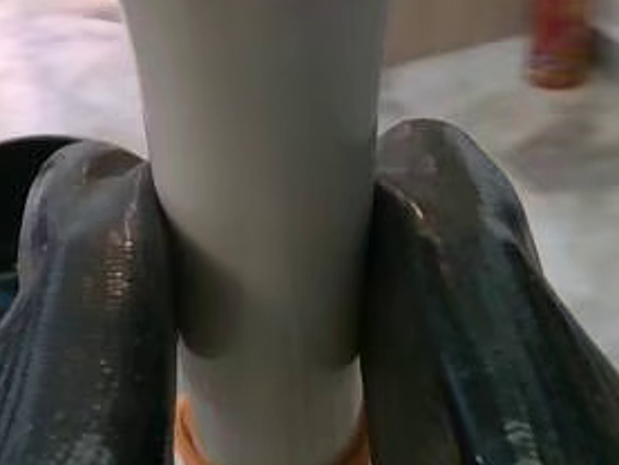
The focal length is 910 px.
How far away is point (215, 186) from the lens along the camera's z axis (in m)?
0.078

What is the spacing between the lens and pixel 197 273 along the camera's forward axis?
0.086m

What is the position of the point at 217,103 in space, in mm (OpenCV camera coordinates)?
(-7, -10, 72)

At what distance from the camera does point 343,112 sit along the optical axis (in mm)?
75

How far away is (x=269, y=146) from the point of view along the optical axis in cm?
7.4

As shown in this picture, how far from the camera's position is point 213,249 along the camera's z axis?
0.272ft

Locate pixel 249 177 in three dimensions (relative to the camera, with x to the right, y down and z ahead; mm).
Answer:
(-5, -5, 76)

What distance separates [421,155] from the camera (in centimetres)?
9.5

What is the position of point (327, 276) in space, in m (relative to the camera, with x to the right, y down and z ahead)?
(0.001, 0.004, 0.086)

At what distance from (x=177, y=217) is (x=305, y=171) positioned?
14 mm

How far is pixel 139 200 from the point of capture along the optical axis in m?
0.084

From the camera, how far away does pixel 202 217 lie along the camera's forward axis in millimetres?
81

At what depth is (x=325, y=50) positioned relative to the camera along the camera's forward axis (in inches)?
2.73
